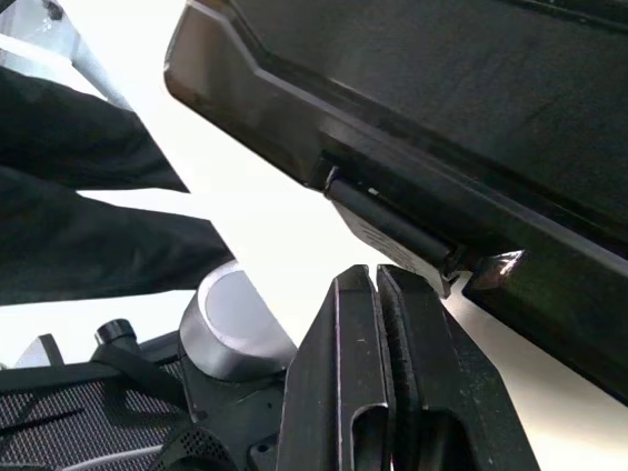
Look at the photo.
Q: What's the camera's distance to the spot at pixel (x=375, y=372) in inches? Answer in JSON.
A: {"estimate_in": 2.4}
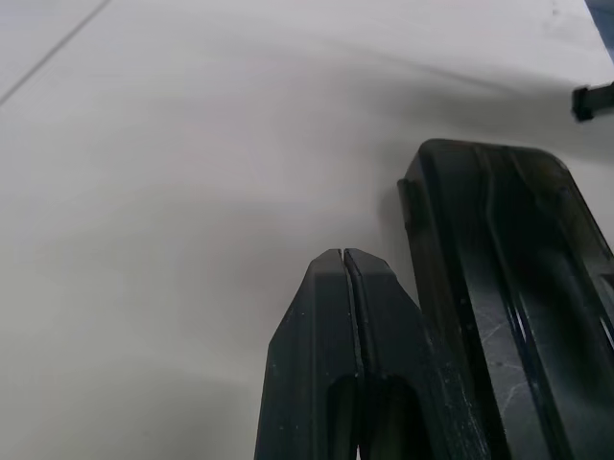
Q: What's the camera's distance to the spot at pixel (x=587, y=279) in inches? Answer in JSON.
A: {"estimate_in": 5.9}
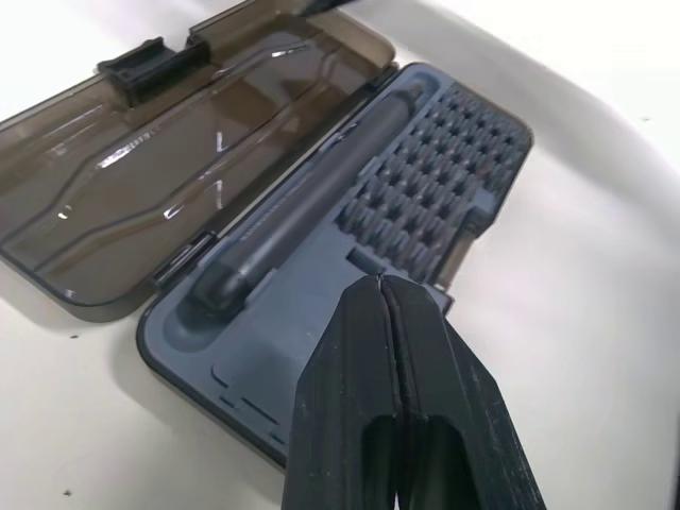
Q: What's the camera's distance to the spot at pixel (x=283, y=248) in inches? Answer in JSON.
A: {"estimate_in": 5.5}
